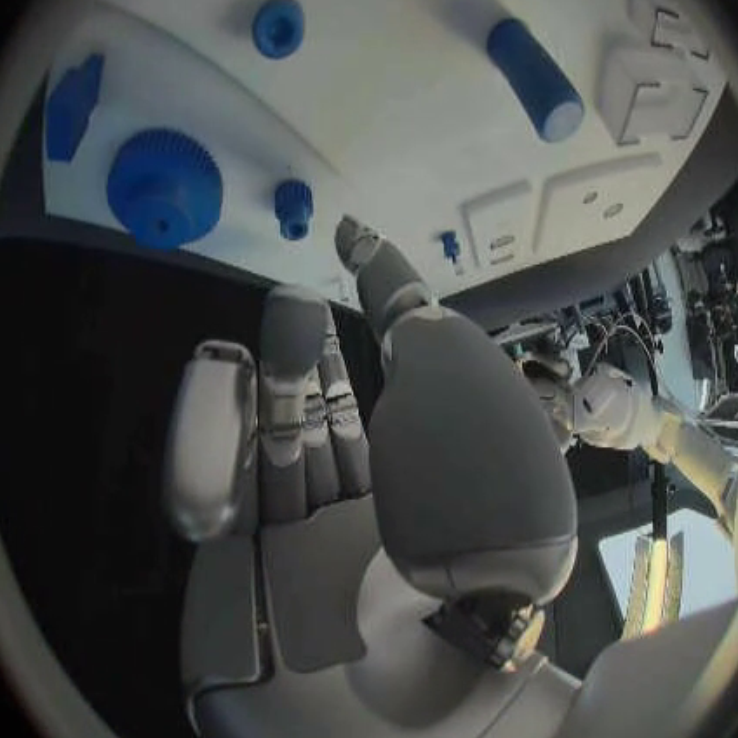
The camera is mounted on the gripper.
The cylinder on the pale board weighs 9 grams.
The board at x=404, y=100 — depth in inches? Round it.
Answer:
Roughly 3 inches
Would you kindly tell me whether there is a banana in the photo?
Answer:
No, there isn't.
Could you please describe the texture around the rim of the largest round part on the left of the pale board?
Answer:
Its rim is ridged with many small teeth, like a gear.
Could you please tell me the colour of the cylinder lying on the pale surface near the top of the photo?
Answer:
Blue
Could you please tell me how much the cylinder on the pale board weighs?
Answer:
The cylinder weighs 9 grams.
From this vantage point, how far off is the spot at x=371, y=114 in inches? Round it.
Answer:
Roughly 3 inches
